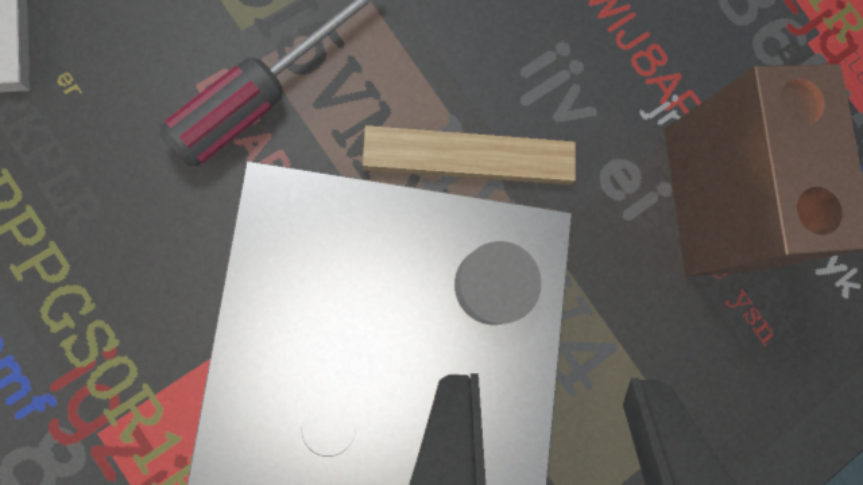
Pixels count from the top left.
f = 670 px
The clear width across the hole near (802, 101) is 18 mm.
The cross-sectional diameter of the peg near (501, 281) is 34 mm.
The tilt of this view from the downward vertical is 12 deg.
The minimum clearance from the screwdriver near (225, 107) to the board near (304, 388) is 11 mm.
